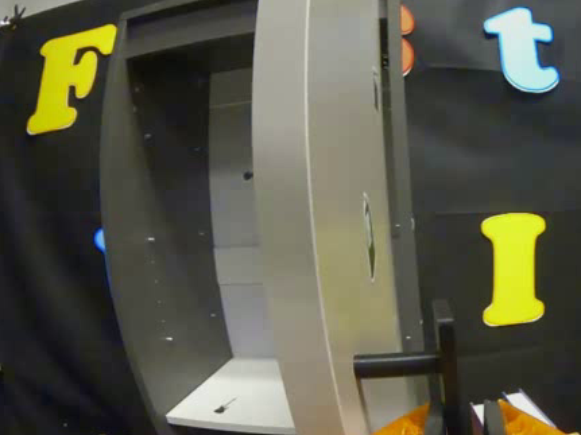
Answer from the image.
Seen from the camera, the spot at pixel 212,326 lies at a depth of 0.736 metres.
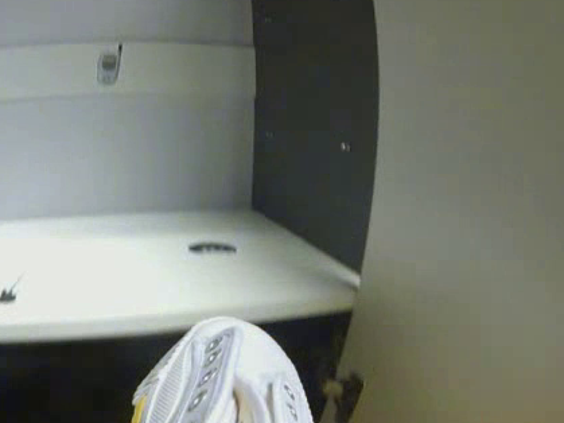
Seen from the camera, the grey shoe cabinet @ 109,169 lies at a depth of 0.487 metres.
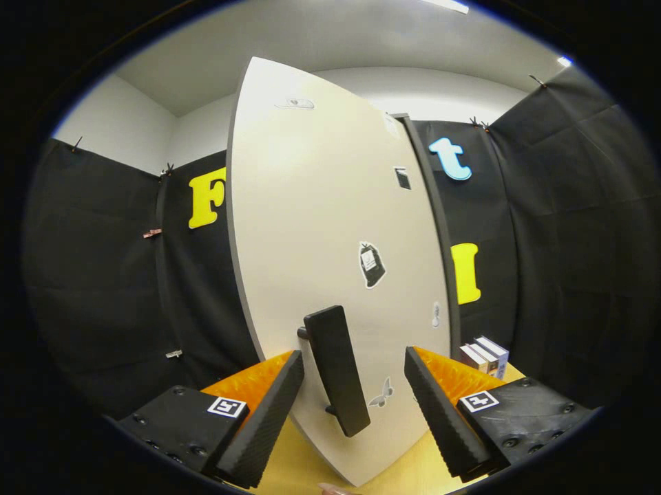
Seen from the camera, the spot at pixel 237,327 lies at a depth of 0.797 metres.
